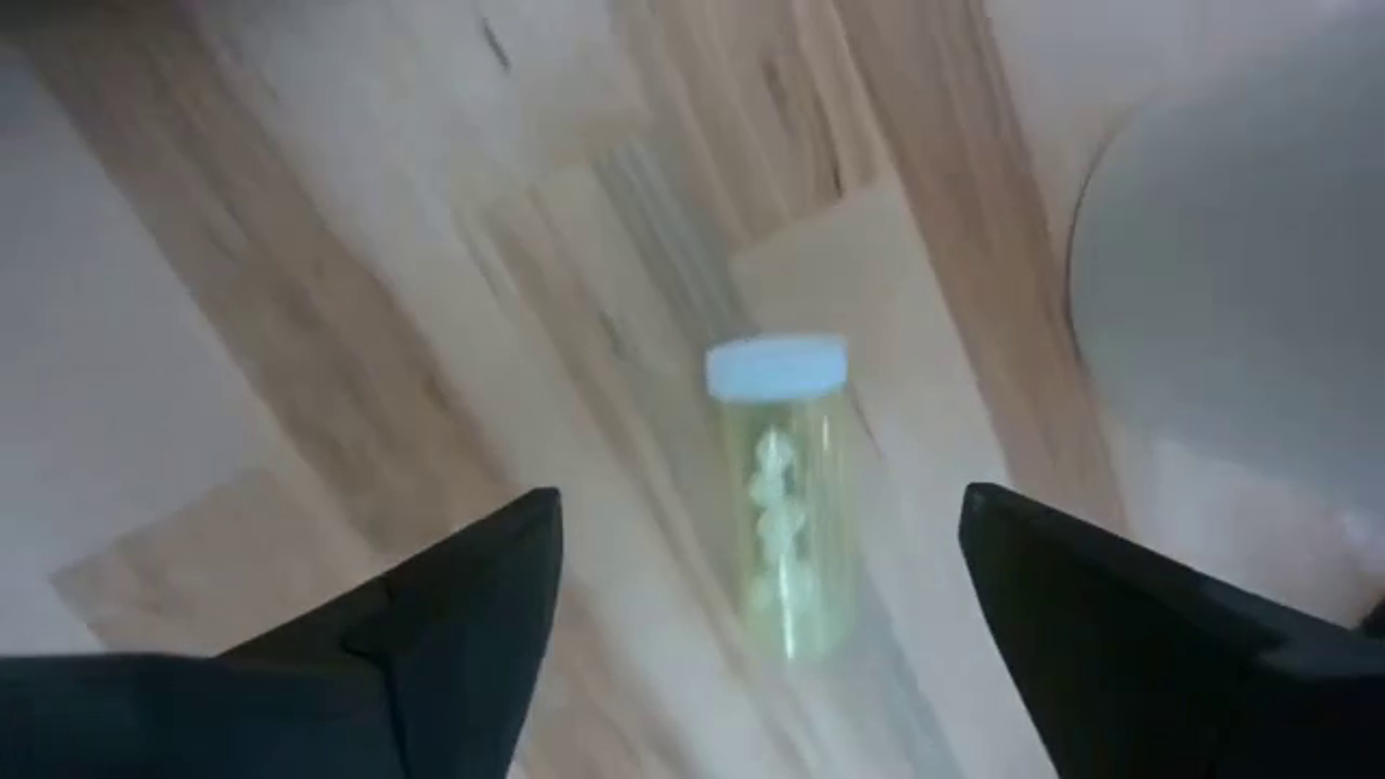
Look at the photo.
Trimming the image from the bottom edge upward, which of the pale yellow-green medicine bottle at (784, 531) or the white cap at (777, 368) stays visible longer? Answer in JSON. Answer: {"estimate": "the white cap"}
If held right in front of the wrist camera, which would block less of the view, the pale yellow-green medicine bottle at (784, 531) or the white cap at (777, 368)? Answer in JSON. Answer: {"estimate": "the white cap"}
